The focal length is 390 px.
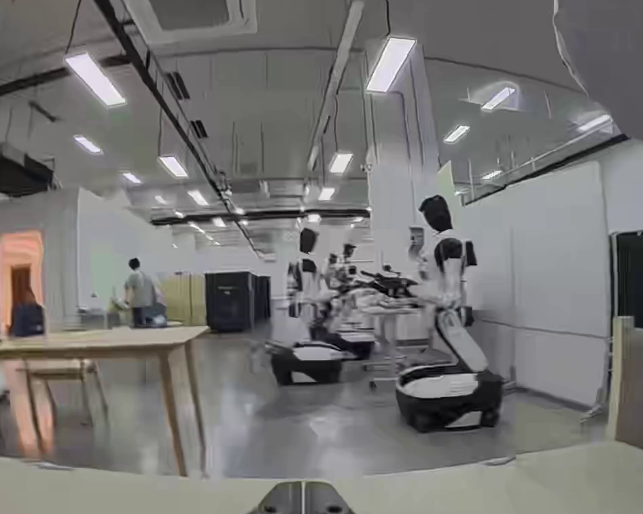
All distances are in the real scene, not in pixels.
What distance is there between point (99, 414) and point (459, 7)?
267.26 inches

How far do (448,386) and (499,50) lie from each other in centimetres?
622.8

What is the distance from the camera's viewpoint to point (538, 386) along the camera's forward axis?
271.6cm

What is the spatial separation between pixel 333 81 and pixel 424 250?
13.781ft

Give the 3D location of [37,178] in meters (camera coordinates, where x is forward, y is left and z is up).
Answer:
(5.688, 5.038, 1.621)

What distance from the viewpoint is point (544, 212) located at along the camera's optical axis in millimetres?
2739

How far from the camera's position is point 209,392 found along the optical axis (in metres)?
3.52

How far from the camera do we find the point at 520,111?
7595 millimetres

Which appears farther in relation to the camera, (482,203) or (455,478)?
(482,203)

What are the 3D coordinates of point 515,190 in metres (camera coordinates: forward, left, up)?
(3.053, -1.654, 0.613)

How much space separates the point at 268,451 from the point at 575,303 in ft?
7.76

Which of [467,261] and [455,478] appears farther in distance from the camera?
[467,261]

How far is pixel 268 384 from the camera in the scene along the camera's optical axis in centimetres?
381.5

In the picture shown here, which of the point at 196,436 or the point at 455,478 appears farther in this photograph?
the point at 196,436

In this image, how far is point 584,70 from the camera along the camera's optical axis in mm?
1099

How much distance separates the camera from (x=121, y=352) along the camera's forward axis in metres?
1.53

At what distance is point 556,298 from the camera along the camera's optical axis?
2.61 m

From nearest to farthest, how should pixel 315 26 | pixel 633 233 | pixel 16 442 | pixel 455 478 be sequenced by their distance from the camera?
pixel 455 478, pixel 16 442, pixel 633 233, pixel 315 26

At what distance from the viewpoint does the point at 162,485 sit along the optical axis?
0.81 m

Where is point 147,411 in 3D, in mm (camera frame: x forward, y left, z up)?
(2847, 1476, -1273)

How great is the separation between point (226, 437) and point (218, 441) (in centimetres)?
8.4

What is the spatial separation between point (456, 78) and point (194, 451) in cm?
758.2

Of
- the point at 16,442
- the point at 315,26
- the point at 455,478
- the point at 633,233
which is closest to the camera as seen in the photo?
the point at 455,478
